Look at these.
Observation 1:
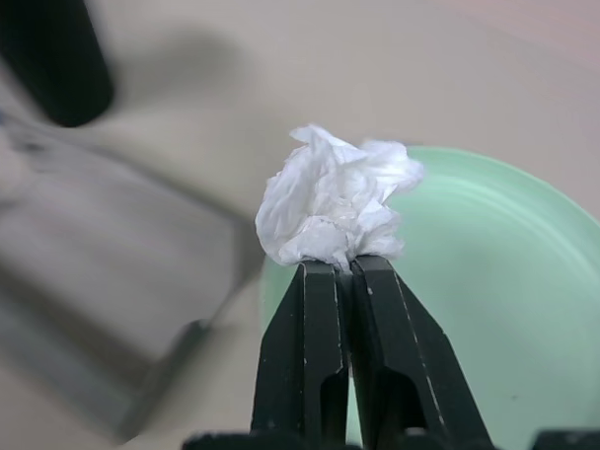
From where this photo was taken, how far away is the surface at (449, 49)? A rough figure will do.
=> 34 cm
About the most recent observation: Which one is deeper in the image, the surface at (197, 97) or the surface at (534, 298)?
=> the surface at (197, 97)
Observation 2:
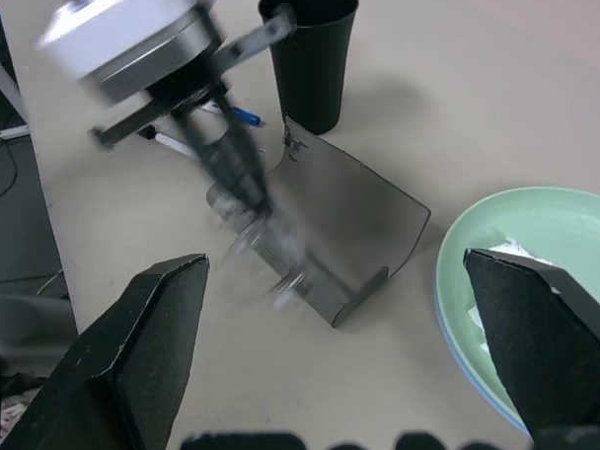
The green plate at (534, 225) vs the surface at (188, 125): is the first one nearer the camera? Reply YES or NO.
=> NO
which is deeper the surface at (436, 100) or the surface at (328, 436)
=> the surface at (436, 100)
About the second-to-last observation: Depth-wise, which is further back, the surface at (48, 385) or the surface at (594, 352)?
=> the surface at (594, 352)
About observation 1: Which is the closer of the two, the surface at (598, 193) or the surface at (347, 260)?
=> the surface at (347, 260)
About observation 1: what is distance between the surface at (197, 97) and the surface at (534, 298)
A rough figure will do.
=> 26 cm
